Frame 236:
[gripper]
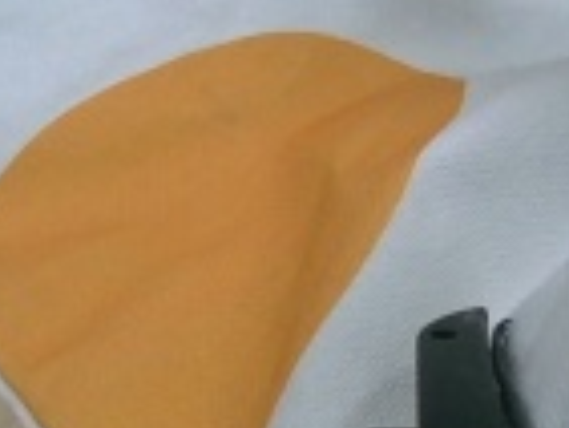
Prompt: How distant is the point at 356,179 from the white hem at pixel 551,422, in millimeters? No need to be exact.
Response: The actual distance between the white hem at pixel 551,422 and the point at 356,179 is close to 112 millimetres.

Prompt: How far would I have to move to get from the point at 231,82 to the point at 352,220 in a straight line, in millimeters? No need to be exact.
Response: The straight-line distance between the point at 231,82 and the point at 352,220 is 61 millimetres.

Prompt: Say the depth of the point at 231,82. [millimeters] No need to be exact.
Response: The depth of the point at 231,82 is 227 millimetres.

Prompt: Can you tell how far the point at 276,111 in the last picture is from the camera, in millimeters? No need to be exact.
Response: The distance from the camera to the point at 276,111 in the last picture is 216 millimetres.

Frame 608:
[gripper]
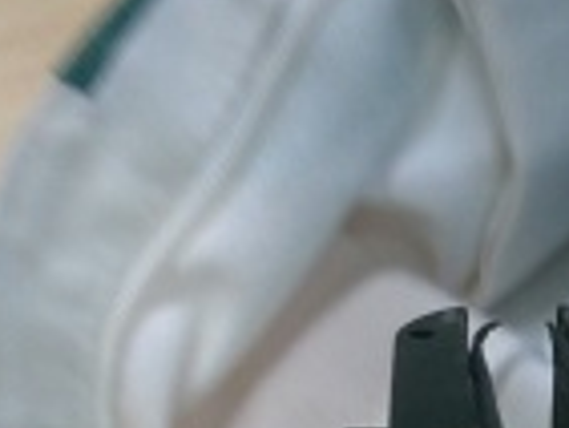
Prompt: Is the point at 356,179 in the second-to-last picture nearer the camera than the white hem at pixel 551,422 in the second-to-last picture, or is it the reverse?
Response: Of the point at 356,179 in the second-to-last picture and the white hem at pixel 551,422 in the second-to-last picture, the one in front from the camera's view is the white hem at pixel 551,422 in the second-to-last picture.

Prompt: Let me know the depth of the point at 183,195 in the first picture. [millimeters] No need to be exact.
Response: The picture puts the point at 183,195 in the first picture at a depth of 212 millimetres.

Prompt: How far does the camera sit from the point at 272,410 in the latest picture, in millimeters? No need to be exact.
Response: In camera coordinates, the point at 272,410 in the latest picture has a depth of 190 millimetres.

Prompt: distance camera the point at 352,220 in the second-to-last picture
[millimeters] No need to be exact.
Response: Seen from the camera, the point at 352,220 in the second-to-last picture lies at a depth of 183 millimetres.

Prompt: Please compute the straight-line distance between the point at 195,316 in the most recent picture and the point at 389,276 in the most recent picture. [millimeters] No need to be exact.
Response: Taking depth into account, the point at 195,316 in the most recent picture and the point at 389,276 in the most recent picture are 46 millimetres apart.

